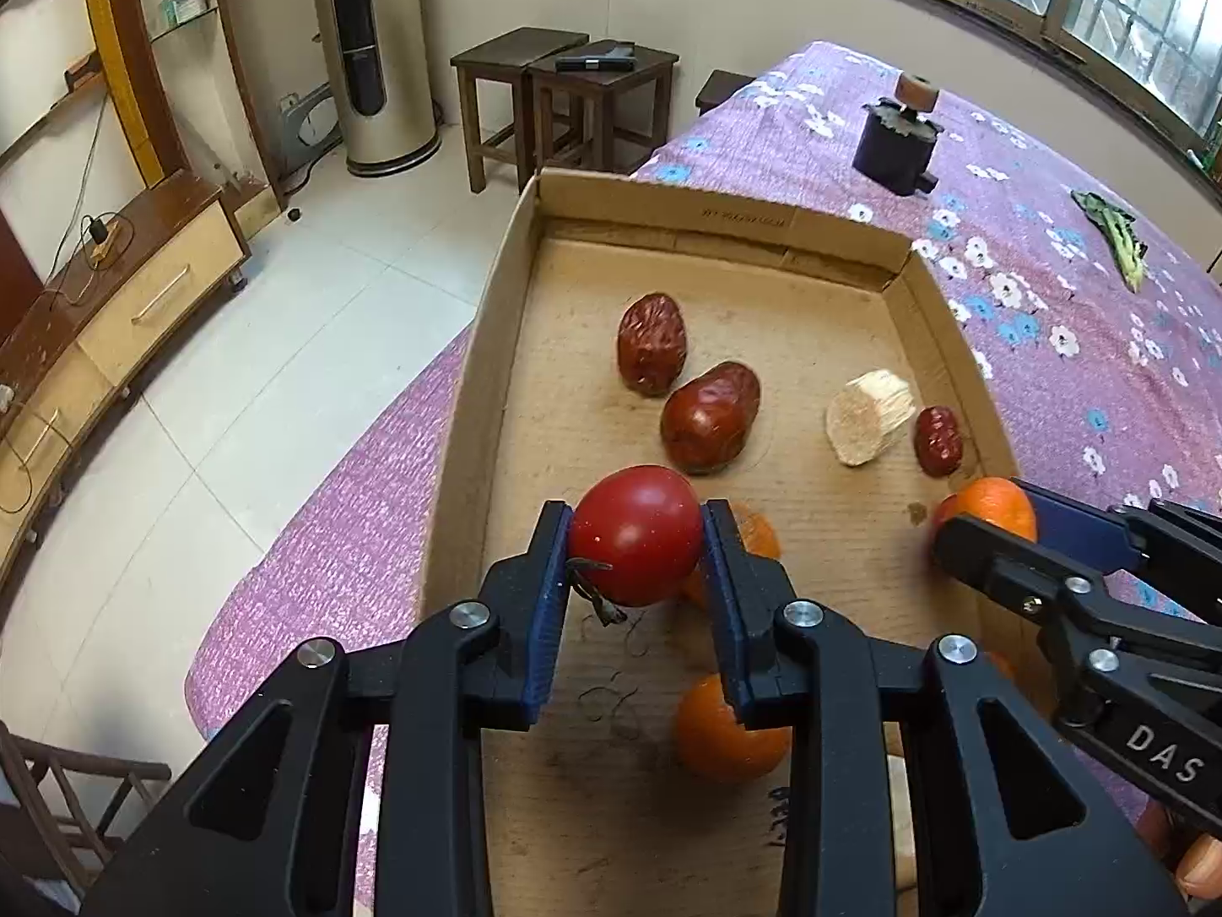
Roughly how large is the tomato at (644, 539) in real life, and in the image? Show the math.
Actual size ≈ 2.8 cm
Opposite edges: (600, 480), (678, 584)
Size in pixels = √((678 − 600)² + (584 − 480)²) = 130 px
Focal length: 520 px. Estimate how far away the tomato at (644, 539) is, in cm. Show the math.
Distance = focal length × actual size / size in pixels = 520 × 2.8 / 130 = 11.2 cm
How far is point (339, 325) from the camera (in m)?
1.214
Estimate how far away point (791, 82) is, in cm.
45.1
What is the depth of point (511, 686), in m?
0.066
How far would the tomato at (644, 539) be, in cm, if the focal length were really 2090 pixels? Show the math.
Distance = focal length × actual size / size in pixels = 2090 × 2.8 / 130 = 45.0 cm
